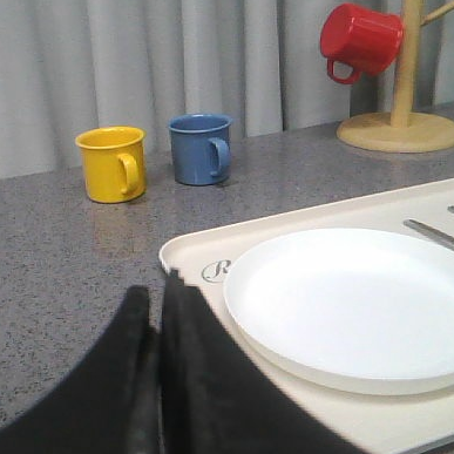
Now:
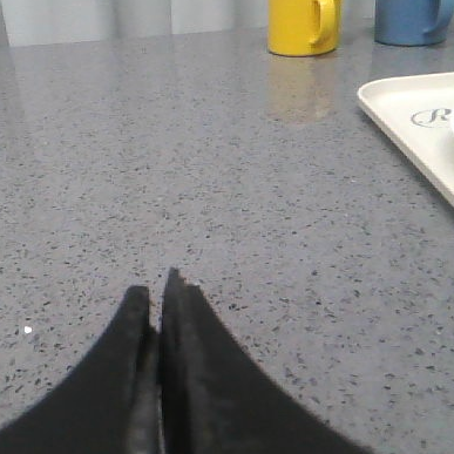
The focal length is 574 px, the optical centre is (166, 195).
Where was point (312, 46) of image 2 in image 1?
[124, 195]
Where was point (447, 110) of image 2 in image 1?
[228, 262]
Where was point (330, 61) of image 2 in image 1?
[139, 207]
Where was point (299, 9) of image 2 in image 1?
[109, 167]
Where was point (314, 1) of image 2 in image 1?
[120, 161]
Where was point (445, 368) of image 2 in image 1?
out of view
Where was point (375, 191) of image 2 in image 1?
hidden
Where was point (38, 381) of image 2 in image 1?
out of view
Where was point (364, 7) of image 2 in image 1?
[166, 141]
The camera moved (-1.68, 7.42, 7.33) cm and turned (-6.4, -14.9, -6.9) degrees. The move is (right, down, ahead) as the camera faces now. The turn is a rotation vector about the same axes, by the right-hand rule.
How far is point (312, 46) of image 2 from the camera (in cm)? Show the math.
Same point in image 1: (124, 195)
Lens distortion: small
With the camera's turn undone = (124, 195) rotated by (6.4, 14.9, 6.9) degrees = (279, 134)
Disparity in y = 134 − 46 = 88 px
Pixels from centre = 134 − 195 = -61 px
Depth = (focal length × move down − pixels from centre × move ahead) ÷ disparity = (574 × 7.42 − (-61) × 7.33) ÷ 88 = (4259.08 − (-447.13)) ÷ 88 = 4706.21 ÷ 88 = 53.5 cm
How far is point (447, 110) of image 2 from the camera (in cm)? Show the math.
Same point in image 1: (228, 262)
Lens distortion: small
With the camera's turn undone = (228, 262) rotated by (6.4, 14.9, 6.9) degrees = (380, 216)
Disparity in y = 216 − 110 = 106 px
Pixels from centre = 216 − 195 = 21 px
Depth = (focal length × move down − pixels from centre × move ahead) ÷ disparity = (574 × 7.42 − 21 × 7.33) ÷ 106 = (4259.08 − 153.93) ÷ 106 = 4105.15 ÷ 106 = 38.7 cm
